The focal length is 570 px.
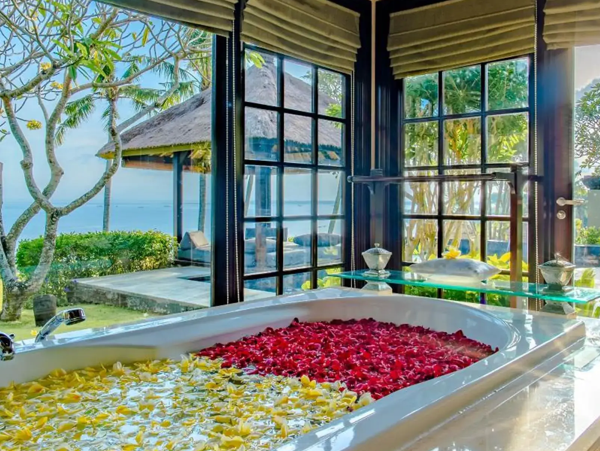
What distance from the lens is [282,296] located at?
8.79ft

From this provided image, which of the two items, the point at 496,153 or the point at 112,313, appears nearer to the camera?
the point at 496,153

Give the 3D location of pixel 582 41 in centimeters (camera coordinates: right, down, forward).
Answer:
(147, -97, 312)

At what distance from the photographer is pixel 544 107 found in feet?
10.7

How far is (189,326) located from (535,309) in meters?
2.13

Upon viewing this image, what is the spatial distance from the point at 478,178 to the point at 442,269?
0.50 meters

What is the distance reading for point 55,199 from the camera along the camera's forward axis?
517cm

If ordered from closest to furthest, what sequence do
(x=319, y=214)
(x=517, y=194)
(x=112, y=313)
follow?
(x=517, y=194)
(x=319, y=214)
(x=112, y=313)

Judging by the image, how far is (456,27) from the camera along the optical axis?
3446mm

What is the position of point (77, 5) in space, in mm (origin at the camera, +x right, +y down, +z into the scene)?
(-2028, -2007, 4983)

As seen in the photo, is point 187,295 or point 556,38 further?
point 187,295

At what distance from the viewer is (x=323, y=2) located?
3370mm

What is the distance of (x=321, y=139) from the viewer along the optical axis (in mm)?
3533

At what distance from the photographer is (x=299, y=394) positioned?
1765mm

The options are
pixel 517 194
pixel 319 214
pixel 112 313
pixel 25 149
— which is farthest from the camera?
pixel 112 313

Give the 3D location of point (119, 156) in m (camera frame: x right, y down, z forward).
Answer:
(-1.78, -0.68, 5.44)

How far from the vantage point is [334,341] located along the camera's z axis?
2.30 m

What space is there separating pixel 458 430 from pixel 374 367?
75 centimetres

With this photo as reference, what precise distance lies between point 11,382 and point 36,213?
3767 millimetres

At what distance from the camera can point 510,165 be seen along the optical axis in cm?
340

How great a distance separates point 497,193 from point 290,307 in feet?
5.30

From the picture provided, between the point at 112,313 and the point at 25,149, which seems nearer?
the point at 25,149

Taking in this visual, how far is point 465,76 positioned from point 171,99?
11.9 feet
